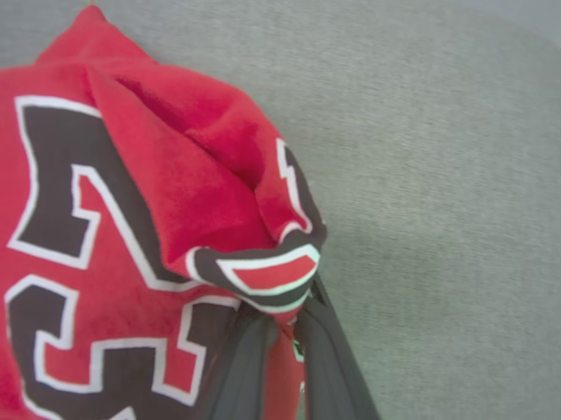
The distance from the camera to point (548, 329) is 0.17 meters.
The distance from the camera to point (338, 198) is 0.16 meters.
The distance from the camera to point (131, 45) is 0.15 meters.
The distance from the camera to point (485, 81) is 0.20 meters.
